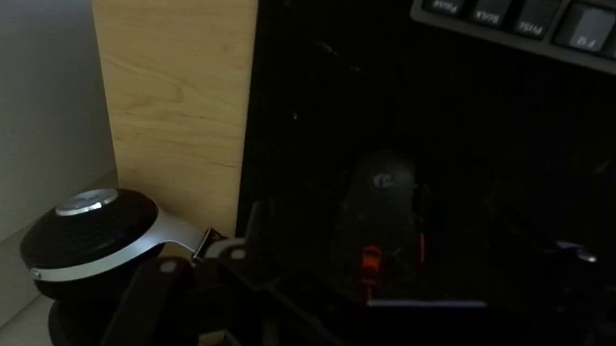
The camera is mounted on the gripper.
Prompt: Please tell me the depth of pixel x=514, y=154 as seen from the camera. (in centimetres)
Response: 23 cm.

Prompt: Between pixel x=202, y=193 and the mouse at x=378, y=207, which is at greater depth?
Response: Pixel x=202, y=193.

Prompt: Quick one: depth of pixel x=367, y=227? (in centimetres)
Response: 25 cm.

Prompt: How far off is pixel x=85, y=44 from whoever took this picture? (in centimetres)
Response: 71 cm.

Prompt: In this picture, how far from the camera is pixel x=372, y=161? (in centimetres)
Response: 24 cm.

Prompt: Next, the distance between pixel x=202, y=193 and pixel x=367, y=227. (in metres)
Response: 0.15 m.

